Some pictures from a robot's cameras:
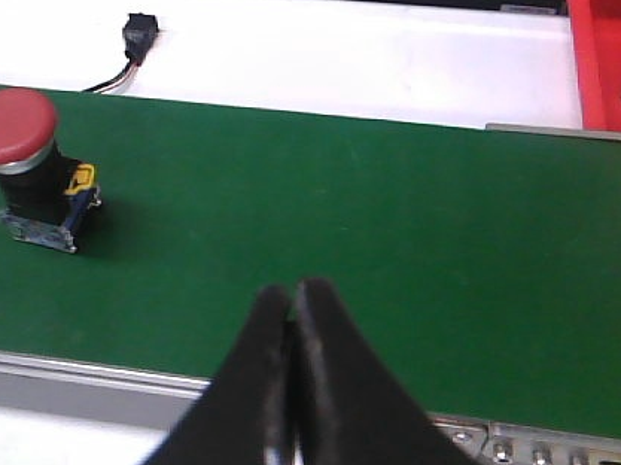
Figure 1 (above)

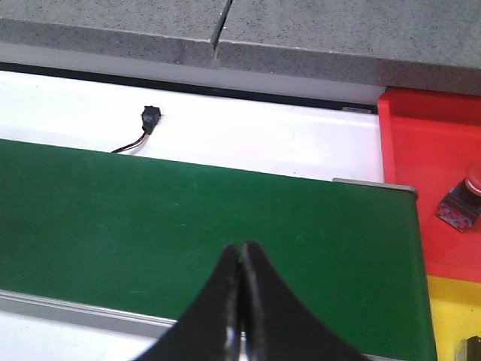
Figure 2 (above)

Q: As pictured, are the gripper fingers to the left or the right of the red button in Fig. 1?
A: Right.
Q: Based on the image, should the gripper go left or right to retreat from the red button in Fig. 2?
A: Left.
